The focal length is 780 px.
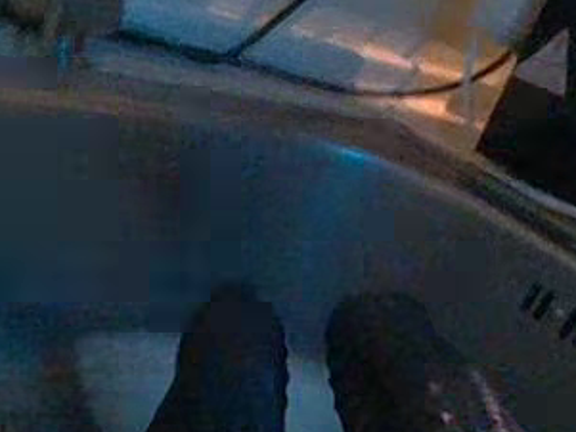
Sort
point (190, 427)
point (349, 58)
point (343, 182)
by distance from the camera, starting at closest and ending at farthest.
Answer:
1. point (190, 427)
2. point (343, 182)
3. point (349, 58)

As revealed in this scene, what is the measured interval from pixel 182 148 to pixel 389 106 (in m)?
0.244

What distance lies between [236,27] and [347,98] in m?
0.117

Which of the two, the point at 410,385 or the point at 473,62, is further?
the point at 473,62

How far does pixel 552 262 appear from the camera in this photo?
46.6 cm

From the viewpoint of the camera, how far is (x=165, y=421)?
71mm

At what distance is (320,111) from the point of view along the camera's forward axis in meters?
0.553

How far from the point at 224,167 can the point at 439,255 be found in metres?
0.151

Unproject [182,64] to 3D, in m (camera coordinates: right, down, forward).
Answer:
(-0.070, -0.098, 0.514)

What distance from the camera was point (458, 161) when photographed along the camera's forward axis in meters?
0.561

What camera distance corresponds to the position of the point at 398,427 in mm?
69

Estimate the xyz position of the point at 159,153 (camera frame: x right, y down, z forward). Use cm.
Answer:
(-7.2, -3.4, 43.4)

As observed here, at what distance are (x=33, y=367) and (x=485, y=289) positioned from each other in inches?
10.89

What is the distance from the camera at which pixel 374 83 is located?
655 mm

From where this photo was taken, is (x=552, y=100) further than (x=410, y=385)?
Yes

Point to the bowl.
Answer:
[131,383]

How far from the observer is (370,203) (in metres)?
0.514

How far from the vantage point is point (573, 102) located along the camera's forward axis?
0.536m
